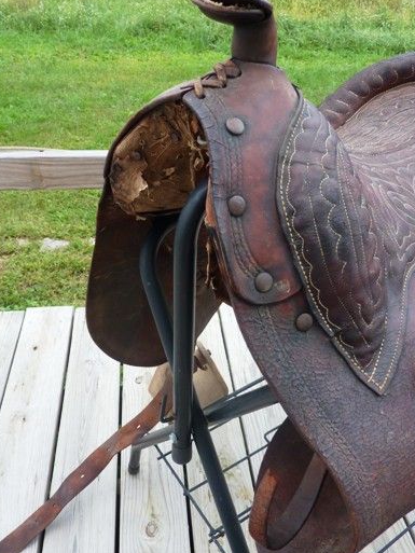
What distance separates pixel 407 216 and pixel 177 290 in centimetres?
26

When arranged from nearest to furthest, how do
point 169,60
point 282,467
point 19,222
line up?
1. point 282,467
2. point 19,222
3. point 169,60

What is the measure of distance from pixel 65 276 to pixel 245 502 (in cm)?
116

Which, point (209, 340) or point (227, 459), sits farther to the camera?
point (209, 340)

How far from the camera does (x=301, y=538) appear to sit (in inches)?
27.6

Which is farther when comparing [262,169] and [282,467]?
[282,467]

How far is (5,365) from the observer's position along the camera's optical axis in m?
1.60

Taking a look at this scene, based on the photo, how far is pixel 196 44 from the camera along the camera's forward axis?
4003 millimetres

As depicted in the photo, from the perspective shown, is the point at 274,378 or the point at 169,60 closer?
the point at 274,378

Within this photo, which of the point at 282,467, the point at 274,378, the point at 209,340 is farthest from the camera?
the point at 209,340

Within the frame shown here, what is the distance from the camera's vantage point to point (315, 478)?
2.45ft

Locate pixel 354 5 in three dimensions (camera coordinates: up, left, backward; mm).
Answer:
(1980, -1073, -4775)

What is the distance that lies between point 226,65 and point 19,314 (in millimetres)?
1381

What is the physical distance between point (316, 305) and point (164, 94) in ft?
0.74

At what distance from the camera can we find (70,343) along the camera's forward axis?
169 centimetres

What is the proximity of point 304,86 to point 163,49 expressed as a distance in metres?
1.11

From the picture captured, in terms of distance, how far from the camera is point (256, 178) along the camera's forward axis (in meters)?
0.53

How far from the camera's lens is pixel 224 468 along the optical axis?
131 centimetres

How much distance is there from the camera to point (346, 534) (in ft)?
2.07

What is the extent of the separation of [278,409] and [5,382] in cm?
64

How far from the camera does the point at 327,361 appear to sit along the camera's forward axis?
22.0 inches

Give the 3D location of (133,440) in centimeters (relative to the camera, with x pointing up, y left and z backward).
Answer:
(-29, 13, -116)

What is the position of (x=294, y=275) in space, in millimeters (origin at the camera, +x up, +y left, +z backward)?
(1, -72, -542)
